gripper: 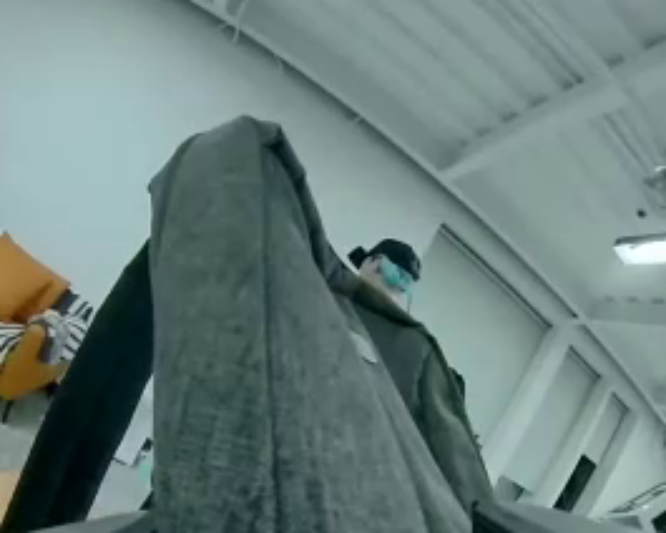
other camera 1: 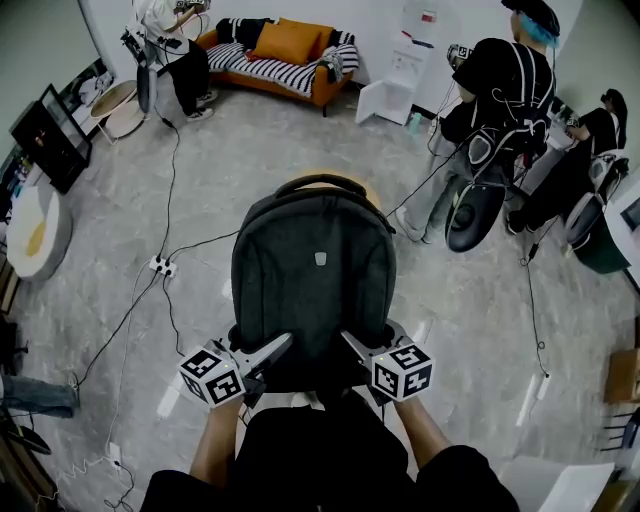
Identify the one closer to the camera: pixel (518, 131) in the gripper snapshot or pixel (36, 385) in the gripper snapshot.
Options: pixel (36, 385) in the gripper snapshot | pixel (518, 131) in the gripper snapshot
pixel (36, 385) in the gripper snapshot
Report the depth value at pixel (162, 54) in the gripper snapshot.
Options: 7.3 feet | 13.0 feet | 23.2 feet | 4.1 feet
7.3 feet
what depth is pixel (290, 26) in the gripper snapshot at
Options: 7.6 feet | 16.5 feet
7.6 feet
